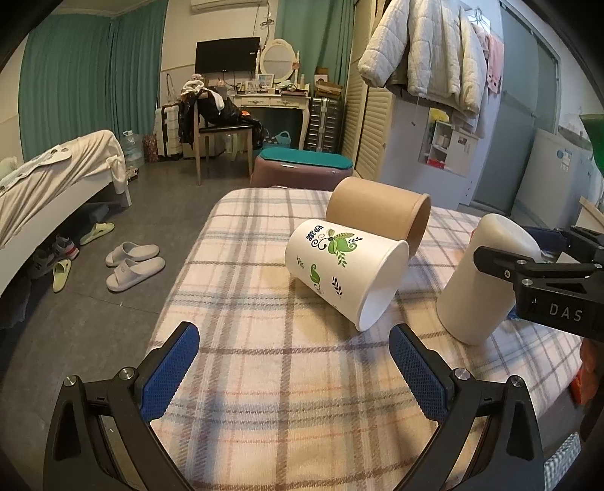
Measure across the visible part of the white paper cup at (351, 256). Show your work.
Actual size: about 5.6 cm
Edges: (319, 294), (371, 233)
Apparent size = sqrt((371 - 319)^2 + (294 - 233)^2) = 80 px
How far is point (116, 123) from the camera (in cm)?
216.6
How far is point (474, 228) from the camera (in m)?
0.339
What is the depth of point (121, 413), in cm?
4.2
